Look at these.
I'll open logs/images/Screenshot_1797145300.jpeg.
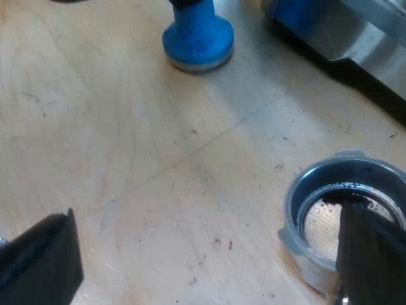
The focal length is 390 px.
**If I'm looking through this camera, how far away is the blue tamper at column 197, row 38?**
I'd estimate 0.255 meters.

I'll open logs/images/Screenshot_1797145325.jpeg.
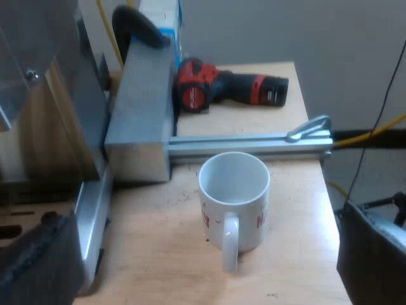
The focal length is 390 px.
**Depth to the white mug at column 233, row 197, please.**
It's roughly 0.499 meters from the lens.

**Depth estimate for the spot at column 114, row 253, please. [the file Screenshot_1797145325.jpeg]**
Its depth is about 0.483 meters.

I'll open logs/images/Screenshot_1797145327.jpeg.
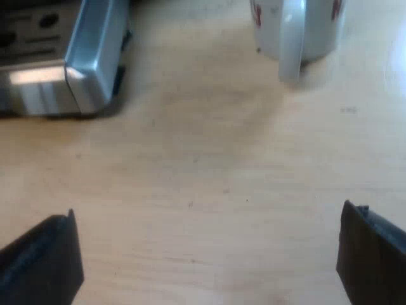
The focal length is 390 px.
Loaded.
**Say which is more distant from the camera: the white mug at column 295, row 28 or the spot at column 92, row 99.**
Looks like the spot at column 92, row 99.

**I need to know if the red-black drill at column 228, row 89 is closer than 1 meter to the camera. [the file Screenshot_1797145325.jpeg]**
yes

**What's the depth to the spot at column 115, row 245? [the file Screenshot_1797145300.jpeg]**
Roughly 0.205 meters from the viewpoint.

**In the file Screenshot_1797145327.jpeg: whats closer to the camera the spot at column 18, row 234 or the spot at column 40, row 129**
The spot at column 18, row 234 is closer to the camera.

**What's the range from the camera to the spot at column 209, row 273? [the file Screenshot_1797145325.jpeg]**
About 0.455 meters.

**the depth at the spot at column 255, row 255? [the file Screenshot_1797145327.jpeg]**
About 0.272 meters.

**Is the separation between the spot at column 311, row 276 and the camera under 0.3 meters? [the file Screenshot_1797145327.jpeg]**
yes

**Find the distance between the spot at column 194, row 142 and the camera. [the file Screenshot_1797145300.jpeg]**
Roughly 0.238 meters.

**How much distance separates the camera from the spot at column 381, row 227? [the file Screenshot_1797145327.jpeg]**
It's 0.091 meters away.

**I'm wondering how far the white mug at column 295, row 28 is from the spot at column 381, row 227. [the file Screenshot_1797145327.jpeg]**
About 0.214 meters apart.

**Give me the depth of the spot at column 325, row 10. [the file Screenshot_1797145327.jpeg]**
About 0.299 meters from the camera.

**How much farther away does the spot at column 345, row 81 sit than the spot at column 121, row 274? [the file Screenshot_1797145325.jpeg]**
By about 0.901 meters.

